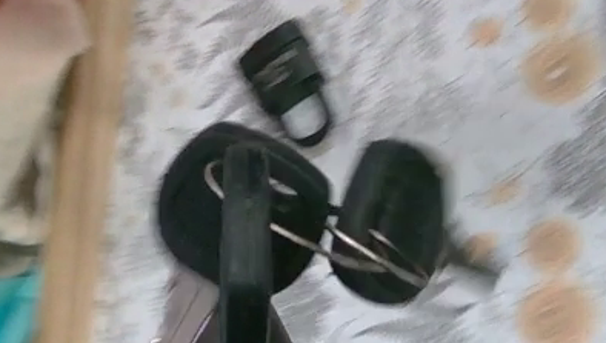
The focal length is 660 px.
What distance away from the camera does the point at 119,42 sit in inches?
22.83

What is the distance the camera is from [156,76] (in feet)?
1.854

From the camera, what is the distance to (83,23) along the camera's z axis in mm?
508

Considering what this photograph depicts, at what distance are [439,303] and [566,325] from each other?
0.072 metres

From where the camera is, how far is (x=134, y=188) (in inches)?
21.51

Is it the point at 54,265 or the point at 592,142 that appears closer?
the point at 592,142

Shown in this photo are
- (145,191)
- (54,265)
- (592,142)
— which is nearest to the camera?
(592,142)

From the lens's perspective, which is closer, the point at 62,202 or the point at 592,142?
the point at 592,142

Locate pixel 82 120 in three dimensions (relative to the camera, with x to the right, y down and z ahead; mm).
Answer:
(-182, -41, 538)

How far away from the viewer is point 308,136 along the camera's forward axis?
18.29 inches

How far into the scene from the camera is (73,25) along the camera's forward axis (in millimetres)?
498

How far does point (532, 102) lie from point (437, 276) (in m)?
0.118

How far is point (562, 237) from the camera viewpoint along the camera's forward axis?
15.04 inches

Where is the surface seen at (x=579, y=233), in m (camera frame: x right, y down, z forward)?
(0.154, 0.035, 0.379)

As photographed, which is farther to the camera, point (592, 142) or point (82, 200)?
point (82, 200)

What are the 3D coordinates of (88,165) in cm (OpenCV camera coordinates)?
(-17.8, -0.5, 53.9)

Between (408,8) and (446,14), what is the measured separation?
1.11 inches

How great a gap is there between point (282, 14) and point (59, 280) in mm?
270

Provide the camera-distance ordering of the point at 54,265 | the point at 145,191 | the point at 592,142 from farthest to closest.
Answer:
the point at 145,191 → the point at 54,265 → the point at 592,142

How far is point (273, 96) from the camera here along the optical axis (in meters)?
0.473

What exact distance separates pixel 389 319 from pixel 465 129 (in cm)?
12.8

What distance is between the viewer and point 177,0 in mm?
574

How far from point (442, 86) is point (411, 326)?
0.155 meters
